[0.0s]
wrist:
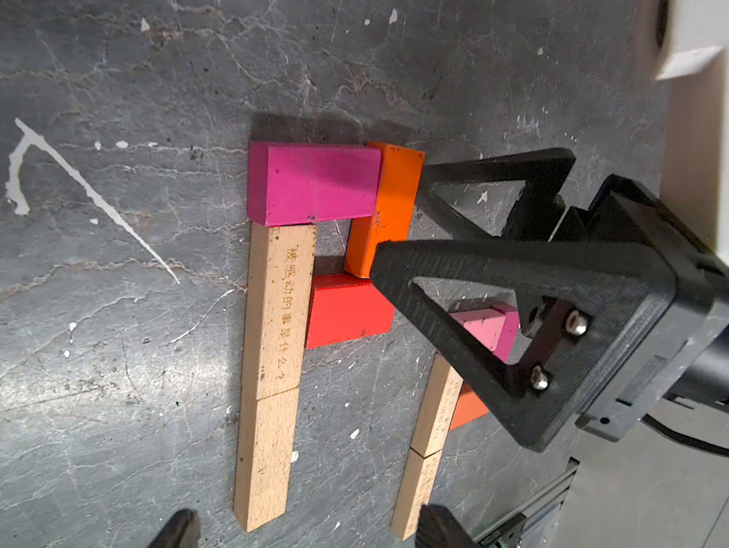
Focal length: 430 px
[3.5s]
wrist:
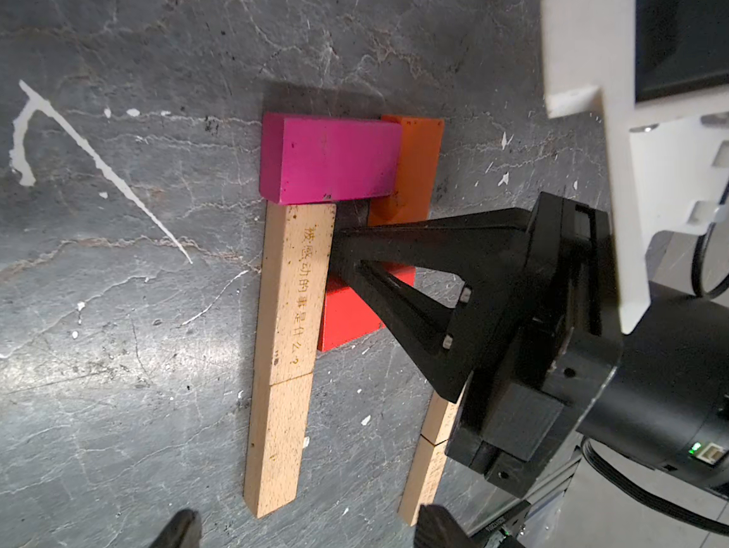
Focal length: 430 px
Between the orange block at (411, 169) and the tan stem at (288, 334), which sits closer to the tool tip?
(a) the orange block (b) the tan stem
b
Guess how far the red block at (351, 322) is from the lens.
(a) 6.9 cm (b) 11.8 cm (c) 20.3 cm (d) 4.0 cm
c
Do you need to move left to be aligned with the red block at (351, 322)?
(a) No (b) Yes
a
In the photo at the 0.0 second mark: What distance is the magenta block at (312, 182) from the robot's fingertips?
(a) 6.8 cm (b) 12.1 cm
b
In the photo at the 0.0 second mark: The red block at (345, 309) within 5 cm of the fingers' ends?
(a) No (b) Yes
a
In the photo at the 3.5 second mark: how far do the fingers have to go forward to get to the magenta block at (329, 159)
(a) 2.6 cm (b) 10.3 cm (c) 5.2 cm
b
